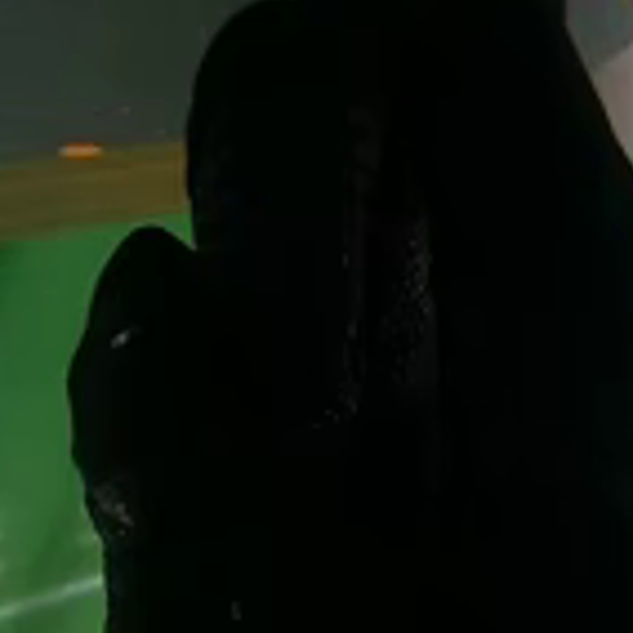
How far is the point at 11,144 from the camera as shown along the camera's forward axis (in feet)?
0.801

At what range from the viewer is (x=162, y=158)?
0.291 metres

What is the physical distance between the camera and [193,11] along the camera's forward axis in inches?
7.10

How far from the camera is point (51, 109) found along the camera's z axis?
0.223 meters

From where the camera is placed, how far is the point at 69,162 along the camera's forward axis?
0.275m

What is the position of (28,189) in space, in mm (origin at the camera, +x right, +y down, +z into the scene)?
(-163, -41, 296)

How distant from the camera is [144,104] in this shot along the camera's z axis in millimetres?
234

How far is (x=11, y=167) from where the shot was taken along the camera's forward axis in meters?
0.265

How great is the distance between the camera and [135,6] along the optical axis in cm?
17.4

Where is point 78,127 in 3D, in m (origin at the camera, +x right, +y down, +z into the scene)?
(-0.111, -0.050, 0.242)

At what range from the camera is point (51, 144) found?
25.2 cm
